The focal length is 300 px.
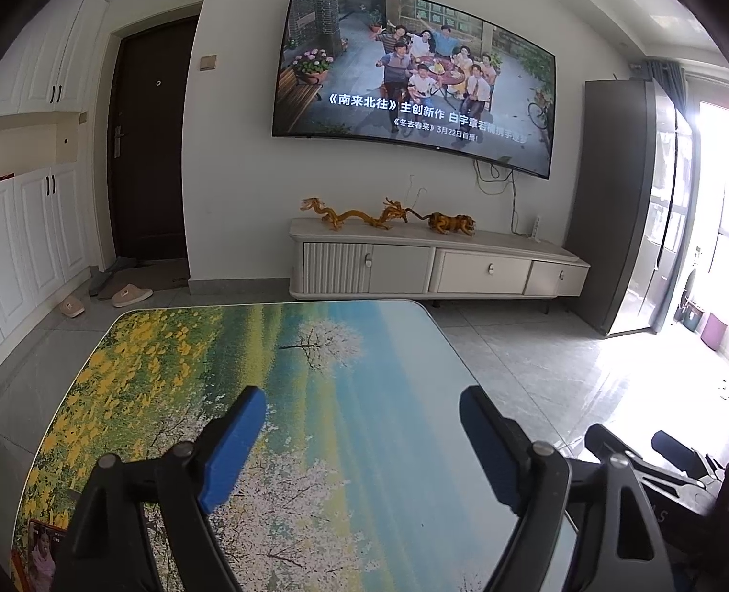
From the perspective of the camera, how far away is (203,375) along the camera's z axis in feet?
1.063

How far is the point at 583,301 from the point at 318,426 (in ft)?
6.706

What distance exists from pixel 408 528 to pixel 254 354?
29.0cm

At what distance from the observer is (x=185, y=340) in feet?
1.253

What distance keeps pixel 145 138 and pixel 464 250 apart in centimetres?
227.1

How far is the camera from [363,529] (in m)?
0.184

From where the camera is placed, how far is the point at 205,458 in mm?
63

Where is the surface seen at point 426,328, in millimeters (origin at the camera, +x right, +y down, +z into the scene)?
(102, 52, 476)

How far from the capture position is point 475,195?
1510 mm

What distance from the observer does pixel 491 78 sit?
1131mm

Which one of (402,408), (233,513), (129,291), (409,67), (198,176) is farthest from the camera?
(129,291)

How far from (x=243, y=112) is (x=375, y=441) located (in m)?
1.440

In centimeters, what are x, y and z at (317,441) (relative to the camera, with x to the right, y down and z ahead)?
(-4.7, 14.4, 26.3)

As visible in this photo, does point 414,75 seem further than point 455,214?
No

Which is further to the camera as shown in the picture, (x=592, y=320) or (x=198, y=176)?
(x=592, y=320)

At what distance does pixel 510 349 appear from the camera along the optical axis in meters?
1.258

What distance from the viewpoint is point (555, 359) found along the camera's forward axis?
3.951ft

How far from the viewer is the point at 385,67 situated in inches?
41.64

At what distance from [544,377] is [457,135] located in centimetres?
121.4

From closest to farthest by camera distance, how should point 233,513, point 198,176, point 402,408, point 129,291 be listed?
point 233,513, point 402,408, point 198,176, point 129,291

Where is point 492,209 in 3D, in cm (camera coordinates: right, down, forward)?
(75.3, -51.6, 156.5)

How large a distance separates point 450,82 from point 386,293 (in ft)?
3.677
